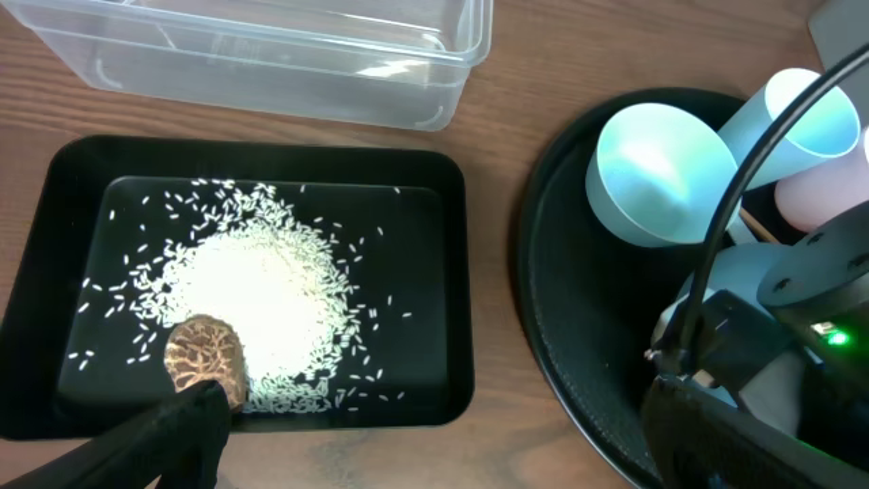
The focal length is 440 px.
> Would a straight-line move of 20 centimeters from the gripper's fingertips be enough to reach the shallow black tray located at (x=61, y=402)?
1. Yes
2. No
2.
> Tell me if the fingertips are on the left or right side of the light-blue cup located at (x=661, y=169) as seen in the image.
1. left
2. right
1.
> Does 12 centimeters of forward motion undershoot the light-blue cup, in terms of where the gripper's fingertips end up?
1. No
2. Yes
2.
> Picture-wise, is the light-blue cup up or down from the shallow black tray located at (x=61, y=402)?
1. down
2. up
2.
